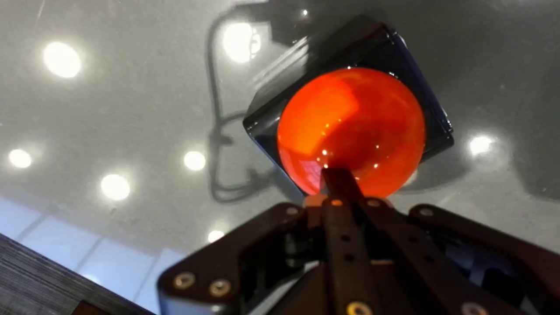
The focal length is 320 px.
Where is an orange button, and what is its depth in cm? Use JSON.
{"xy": [351, 126], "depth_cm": 17.8}
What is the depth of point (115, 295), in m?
1.88
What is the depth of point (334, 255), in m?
0.09
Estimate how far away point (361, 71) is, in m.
0.18
